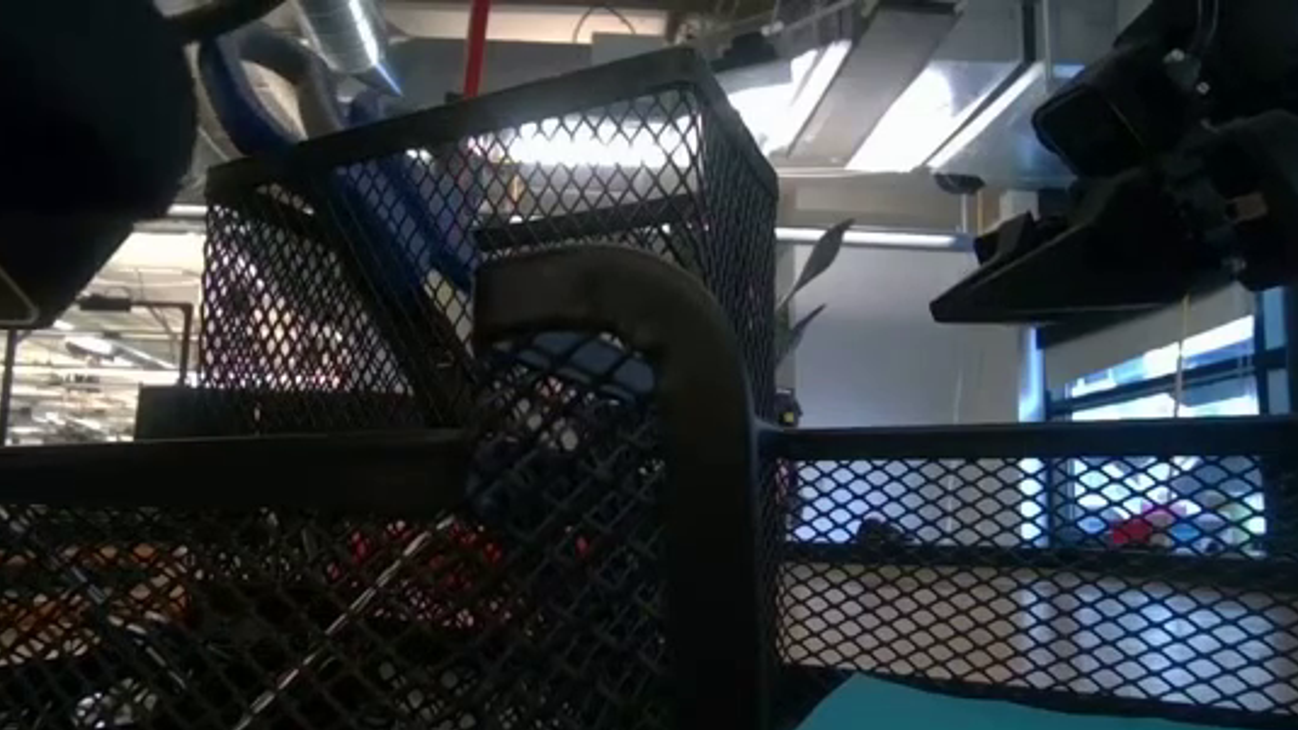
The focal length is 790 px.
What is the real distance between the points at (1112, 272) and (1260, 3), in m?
0.151
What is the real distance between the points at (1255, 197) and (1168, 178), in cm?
6.7
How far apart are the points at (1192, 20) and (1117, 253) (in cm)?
13.4
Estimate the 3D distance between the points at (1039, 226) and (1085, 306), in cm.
8.0
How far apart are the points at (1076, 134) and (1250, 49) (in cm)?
7.9
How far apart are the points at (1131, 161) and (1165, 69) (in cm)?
4.6
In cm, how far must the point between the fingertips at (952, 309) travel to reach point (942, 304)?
1.8
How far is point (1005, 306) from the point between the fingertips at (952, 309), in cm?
2.6
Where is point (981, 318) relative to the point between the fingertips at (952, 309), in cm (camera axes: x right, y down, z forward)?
2.4, 0.2, 1.9
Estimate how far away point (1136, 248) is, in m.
0.338
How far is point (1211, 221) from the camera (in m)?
0.316
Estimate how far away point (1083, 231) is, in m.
0.341
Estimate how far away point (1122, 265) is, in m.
0.347
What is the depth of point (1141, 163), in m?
0.356
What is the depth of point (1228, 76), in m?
0.372
